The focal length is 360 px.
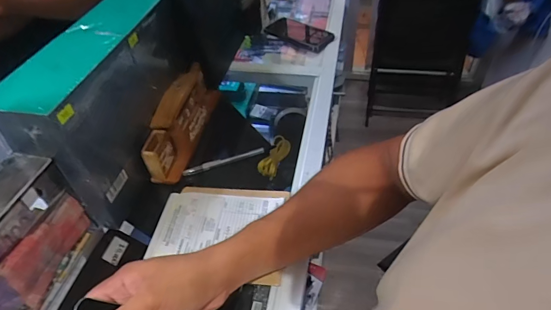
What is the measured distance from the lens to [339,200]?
40.1 cm

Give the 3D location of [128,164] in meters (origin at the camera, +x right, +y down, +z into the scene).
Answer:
(-0.216, 0.014, 0.523)

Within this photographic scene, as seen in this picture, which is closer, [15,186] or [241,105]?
[15,186]

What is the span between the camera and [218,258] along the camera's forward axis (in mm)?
337

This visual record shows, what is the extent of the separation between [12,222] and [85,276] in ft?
0.567

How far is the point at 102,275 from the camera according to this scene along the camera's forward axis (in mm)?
519

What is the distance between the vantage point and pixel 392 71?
2.256 meters

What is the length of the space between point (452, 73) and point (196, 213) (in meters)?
2.447

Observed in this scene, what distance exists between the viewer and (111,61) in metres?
0.438

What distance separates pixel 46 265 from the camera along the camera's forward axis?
408 mm

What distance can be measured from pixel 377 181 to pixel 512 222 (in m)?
0.197

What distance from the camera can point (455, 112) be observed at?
1.107 feet

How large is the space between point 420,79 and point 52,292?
2477mm

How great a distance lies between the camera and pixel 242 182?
794mm

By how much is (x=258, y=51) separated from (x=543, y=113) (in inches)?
47.67

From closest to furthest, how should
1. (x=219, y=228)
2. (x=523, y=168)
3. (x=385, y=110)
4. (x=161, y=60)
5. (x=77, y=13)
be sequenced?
(x=523, y=168)
(x=219, y=228)
(x=161, y=60)
(x=77, y=13)
(x=385, y=110)

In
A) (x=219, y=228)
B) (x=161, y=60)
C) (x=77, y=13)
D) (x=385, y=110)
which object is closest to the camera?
(x=219, y=228)

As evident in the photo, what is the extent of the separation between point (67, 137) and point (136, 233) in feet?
0.773

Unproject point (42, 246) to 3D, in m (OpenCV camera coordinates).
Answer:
(-0.260, 0.102, 0.397)

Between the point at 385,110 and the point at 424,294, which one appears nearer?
the point at 424,294

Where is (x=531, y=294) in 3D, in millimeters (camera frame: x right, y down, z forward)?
(133, 72, 185)

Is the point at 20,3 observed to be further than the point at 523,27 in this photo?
No

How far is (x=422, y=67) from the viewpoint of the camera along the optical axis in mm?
2348
